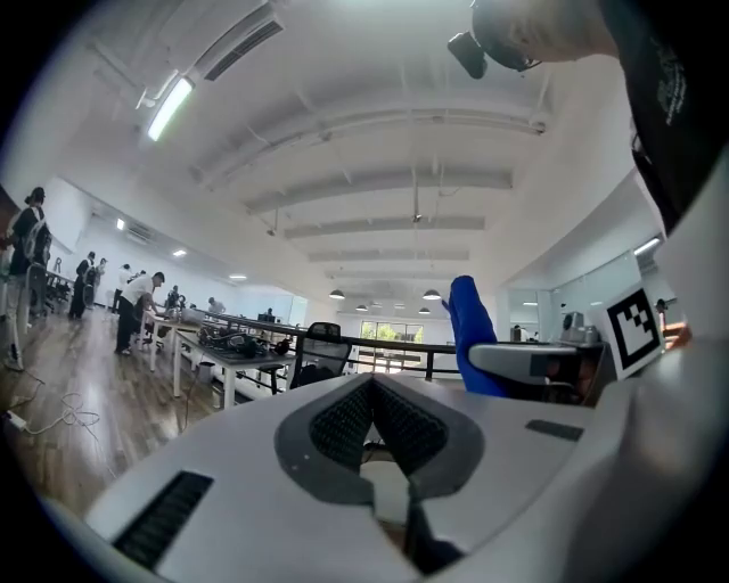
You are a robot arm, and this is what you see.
Given point x=420, y=162 and point x=342, y=294, the farther one from the lens is point x=342, y=294.
As for point x=447, y=255 and point x=295, y=210, the farther away is point x=447, y=255.
Of point x=332, y=141 and point x=450, y=227, nearest the camera position is point x=332, y=141.
The camera is separated from point x=419, y=205 by 3.27 metres.
The real-world distance between point x=332, y=141 and point x=450, y=227 is approximately 3.00 metres.
